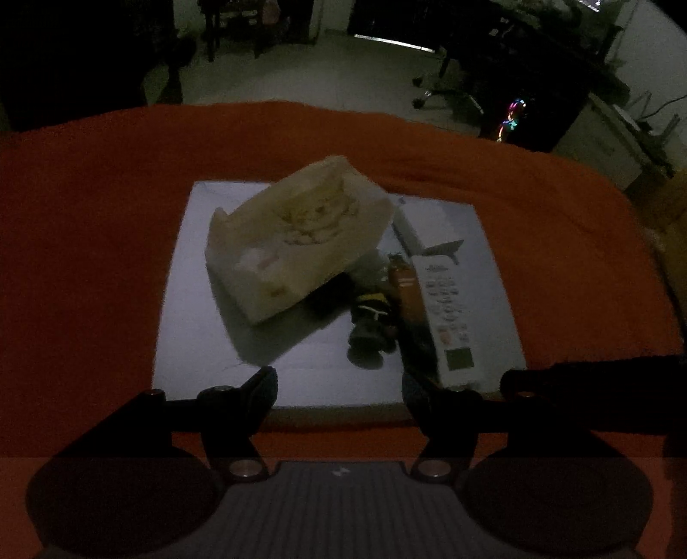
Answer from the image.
Q1. farther from camera: pixel (302, 269) or pixel (326, 322)? Answer in a sentence.
A1. I think pixel (326, 322).

Q2. farther from camera: pixel (598, 340) or pixel (469, 368)? Answer in a sentence.
A2. Pixel (598, 340) is further.

Q3. Tell me the distance from the viewpoint to pixel (211, 347). Answer in a sentence.
A3. The depth is 247 millimeters.

Q4. Depth reading at pixel (304, 171)? Tell me briefly.
A4. Approximately 230 millimeters.

